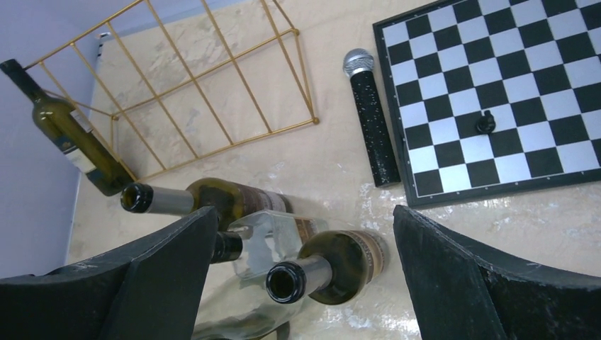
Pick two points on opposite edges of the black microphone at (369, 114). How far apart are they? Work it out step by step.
Real span: about 22.5 cm
Opposite edges: (355, 48), (385, 185)
Span in pixels = sqrt((385 - 355)^2 + (185 - 48)^2) = 140 px
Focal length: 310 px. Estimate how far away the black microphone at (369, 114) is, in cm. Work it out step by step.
Depth = focal length * real span / span in pixels = 310 * 22.5 / 140 = 49.8 cm
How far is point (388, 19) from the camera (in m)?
0.51
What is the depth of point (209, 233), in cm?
13.8
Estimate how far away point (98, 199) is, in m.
0.73
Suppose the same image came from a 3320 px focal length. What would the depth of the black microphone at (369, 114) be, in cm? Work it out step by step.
Depth = focal length * real span / span in pixels = 3320 * 22.5 / 140 = 533.6 cm
